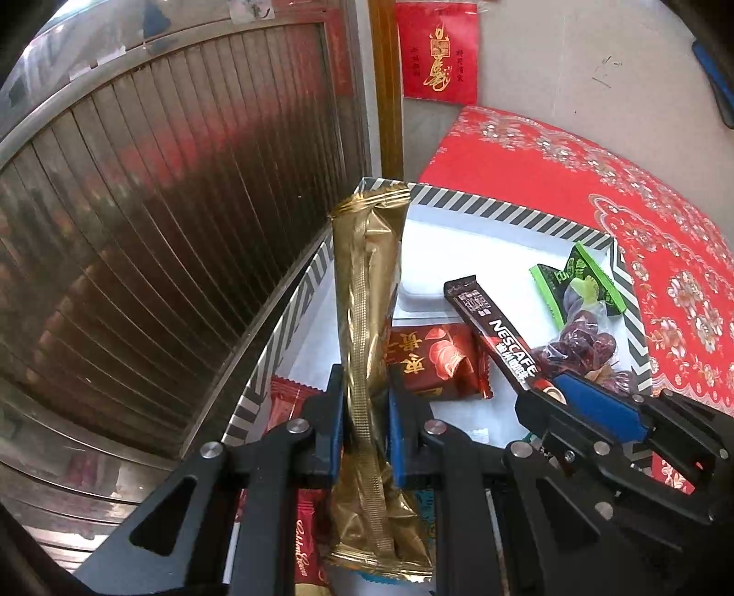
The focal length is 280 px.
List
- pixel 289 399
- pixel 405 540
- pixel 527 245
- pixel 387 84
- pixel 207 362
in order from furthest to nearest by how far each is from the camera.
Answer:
pixel 387 84, pixel 207 362, pixel 527 245, pixel 289 399, pixel 405 540

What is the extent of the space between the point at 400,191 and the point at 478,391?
4.16 inches

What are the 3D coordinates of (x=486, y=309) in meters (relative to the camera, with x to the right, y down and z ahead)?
(0.067, 0.004, 0.145)

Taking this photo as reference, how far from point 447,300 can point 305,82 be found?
1.318ft

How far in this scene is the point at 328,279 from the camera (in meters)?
0.185

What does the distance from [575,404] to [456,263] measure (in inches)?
5.04

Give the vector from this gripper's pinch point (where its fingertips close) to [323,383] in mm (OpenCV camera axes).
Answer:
(-22, 11, 23)

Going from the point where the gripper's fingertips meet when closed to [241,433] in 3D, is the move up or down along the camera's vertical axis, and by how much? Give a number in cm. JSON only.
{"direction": "down", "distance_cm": 2.7}

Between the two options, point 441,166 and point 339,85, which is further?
point 339,85

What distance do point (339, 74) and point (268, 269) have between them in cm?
37.9

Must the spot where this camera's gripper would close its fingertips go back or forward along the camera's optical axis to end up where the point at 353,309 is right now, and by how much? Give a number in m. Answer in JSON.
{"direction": "back", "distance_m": 0.022}

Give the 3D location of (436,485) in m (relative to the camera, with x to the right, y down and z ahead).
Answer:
(0.019, 0.049, 0.062)

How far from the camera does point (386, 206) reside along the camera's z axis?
12.5cm

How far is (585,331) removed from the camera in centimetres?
11.6

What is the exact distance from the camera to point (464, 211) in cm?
20.1

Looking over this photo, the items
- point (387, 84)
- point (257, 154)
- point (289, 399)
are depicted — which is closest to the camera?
point (289, 399)

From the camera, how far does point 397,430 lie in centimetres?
7.8

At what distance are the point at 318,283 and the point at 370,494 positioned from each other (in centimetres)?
12.3

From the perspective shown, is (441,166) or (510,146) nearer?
(441,166)

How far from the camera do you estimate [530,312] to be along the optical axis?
0.169 metres

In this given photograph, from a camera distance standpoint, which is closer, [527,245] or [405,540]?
[405,540]

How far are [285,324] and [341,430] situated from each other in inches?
2.95

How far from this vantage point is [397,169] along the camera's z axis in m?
0.666

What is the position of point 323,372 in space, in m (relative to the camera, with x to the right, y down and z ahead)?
(-0.023, 0.040, 0.158)

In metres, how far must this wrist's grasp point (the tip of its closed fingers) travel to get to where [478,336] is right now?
0.063

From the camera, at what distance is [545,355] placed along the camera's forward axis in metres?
0.131

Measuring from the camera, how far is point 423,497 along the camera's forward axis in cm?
10.1
